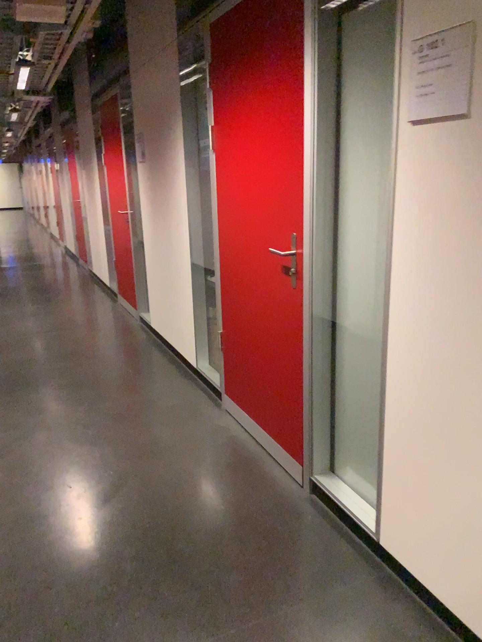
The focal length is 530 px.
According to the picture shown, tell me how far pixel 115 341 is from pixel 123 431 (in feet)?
5.61

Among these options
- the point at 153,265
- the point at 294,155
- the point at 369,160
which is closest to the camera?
the point at 369,160

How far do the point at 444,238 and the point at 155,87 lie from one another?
9.80 ft

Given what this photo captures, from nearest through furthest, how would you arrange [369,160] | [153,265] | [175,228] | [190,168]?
[369,160] → [190,168] → [175,228] → [153,265]

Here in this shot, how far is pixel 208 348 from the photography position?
3566mm

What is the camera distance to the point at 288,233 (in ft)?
7.27

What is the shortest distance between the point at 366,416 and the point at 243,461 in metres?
0.83

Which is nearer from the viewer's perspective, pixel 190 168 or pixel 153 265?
pixel 190 168

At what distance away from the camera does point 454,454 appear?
1.50 meters

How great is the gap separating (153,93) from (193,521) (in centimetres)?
301

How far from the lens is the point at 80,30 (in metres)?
3.64

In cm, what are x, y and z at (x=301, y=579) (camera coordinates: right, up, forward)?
(21, -92, 185)

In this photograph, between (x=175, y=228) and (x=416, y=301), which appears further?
(x=175, y=228)

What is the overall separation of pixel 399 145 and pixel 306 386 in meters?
1.11

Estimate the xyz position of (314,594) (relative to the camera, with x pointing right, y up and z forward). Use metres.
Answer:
(0.25, -0.94, 1.78)

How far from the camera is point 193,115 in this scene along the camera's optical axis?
3170mm

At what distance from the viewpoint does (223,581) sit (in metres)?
1.85

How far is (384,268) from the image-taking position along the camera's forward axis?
177cm

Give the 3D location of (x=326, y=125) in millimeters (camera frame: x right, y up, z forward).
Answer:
(318, 695, 1966)

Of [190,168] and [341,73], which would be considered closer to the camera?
[341,73]

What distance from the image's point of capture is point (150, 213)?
4.26 meters

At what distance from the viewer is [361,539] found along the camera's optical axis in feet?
6.58

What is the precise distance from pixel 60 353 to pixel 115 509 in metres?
2.28
